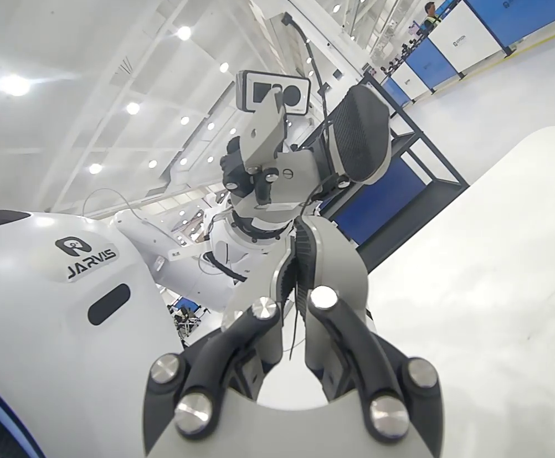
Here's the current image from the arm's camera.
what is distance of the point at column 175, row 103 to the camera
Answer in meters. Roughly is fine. Approximately 5.02 m.
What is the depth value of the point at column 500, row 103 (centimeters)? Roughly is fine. Approximately 248 cm.
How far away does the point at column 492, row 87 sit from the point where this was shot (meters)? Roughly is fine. Approximately 2.96 m.
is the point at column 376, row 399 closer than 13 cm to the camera Yep.
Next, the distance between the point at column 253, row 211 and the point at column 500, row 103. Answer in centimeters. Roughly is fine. Approximately 341 cm.
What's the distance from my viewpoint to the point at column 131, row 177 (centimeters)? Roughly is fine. Approximately 573 cm.
